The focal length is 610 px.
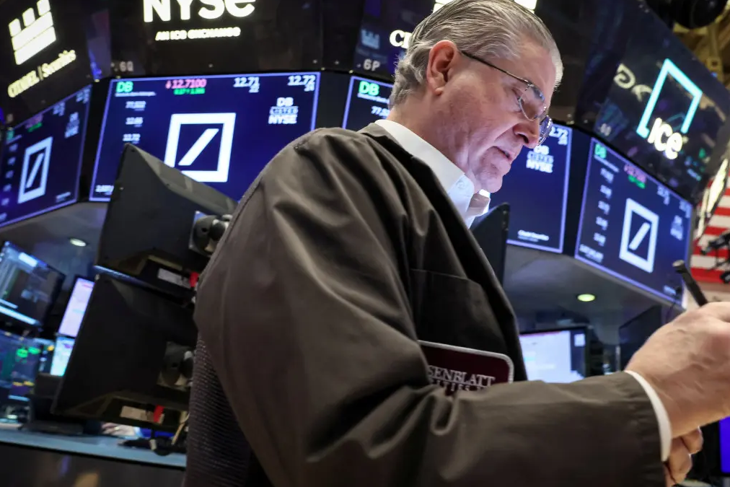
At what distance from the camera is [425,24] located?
133 cm

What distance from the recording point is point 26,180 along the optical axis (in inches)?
167

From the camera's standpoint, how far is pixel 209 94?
358cm

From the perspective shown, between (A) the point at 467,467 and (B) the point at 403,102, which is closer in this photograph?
(A) the point at 467,467

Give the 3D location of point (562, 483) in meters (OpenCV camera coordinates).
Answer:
(0.17, 0.21, 0.54)

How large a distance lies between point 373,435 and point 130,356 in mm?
1274

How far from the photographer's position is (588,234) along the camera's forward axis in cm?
366

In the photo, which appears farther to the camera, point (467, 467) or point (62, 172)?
point (62, 172)

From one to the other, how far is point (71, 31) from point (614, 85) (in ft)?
11.2

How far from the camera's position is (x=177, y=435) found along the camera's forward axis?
6.43 feet

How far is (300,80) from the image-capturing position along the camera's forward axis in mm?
3467

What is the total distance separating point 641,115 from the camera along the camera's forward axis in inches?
154

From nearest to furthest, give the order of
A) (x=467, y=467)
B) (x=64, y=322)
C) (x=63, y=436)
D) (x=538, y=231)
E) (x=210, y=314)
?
(x=467, y=467), (x=210, y=314), (x=63, y=436), (x=538, y=231), (x=64, y=322)

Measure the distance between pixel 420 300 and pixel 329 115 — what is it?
8.91 feet

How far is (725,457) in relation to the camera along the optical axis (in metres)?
2.39

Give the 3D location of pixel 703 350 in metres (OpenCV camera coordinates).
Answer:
(0.37, 0.12, 0.65)

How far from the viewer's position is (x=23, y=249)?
5.12 metres

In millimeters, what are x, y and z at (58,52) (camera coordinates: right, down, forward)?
(-1965, -1228, 4005)

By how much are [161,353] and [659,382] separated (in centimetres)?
140

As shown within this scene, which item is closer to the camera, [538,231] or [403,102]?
[403,102]

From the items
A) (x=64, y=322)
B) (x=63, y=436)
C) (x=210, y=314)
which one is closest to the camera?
(x=210, y=314)

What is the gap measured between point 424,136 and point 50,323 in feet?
17.0

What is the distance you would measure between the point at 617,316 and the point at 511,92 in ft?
13.5
